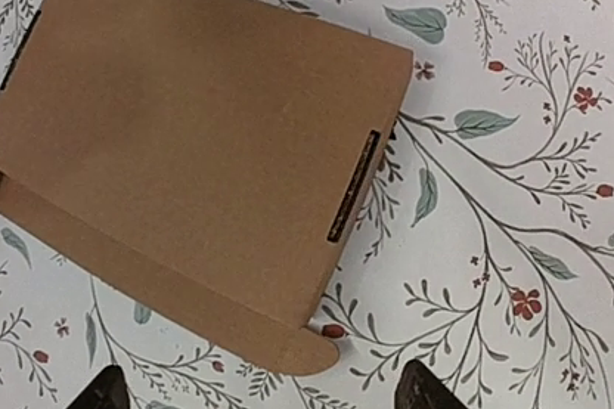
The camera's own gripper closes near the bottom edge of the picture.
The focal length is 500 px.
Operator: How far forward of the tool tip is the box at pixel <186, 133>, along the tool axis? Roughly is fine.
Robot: 14 cm
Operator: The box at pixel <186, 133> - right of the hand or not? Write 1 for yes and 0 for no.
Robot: 0
